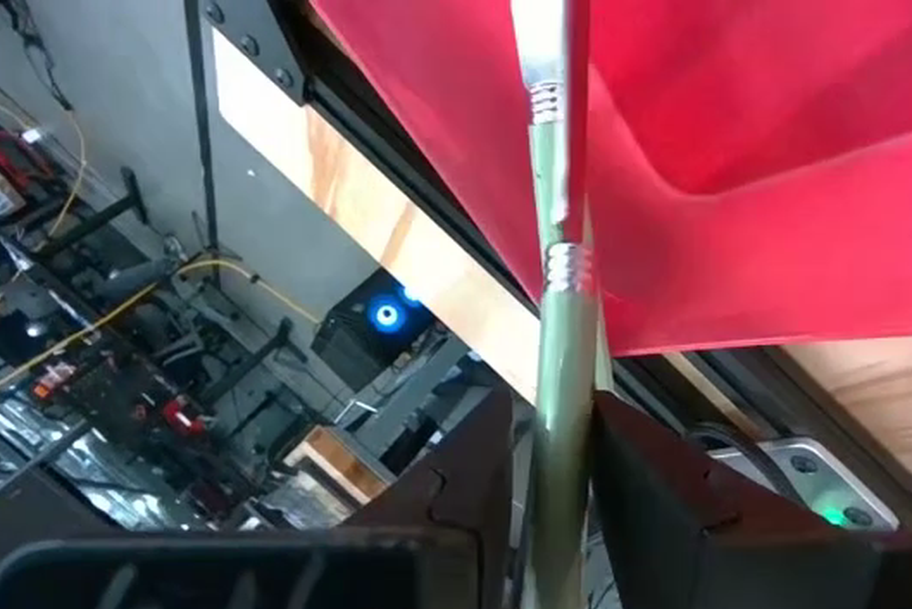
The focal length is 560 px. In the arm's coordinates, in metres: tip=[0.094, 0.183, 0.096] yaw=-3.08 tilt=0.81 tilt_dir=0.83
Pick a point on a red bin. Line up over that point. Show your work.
Red bin: at (805, 156)
Going straight down, the gripper lands at: (756, 151)
Offset right in the picture ≈ 0.013 m
Offset up in the picture ≈ 0.004 m
Picture right, in the arm's axes = (cos(yaw), sin(yaw)) = (cos(-3.08), sin(-3.08)) = (-0.998, -0.062)
Picture up, in the arm's axes = (-sin(yaw), cos(yaw)) = (0.062, -0.998)
Move = offset right × picture right + offset up × picture up = 0.013 × (-0.998, -0.062) + 0.004 × (0.062, -0.998) = (-0.013, -0.005) m
Goal = tip + move = (0.094, 0.183) + (-0.013, -0.005) = (0.081, 0.178) m
Distance to move = √((-0.013)² + (-0.005)²) = 0.014 m
Lined up before the move (within 0.02 m)? 0.014 < 0.02, so yes
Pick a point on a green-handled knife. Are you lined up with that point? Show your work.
Green-handled knife: at (559, 328)
Going straight down, the gripper lands at: (756, 151)
Offset right in the picture ≈ 0.000 m
Offset up in the picture ≈ 0.025 m, ignoring height (the point only appears below the landing spot because of the viewpoint)
Picture right, in the arm's axes = (cos(yaw), sin(yaw)) = (cos(-3.08), sin(-3.08)) = (-0.998, -0.062)
Picture up, in the arm's axes = (-sin(yaw), cos(yaw)) = (0.062, -0.998)
Move = offset right × picture right + offset up × picture up = 0.000 × (-0.998, -0.062) + 0.025 × (0.062, -0.998) = (0.002, -0.025) m
Goal = tip + move = (0.094, 0.183) + (0.002, -0.025) = (0.096, 0.158) m
Distance to move = √(0.002² + (-0.025)²) = 0.025 m
Lined up (within 0.02 m)? 0.025 ≥ 0.02, so no
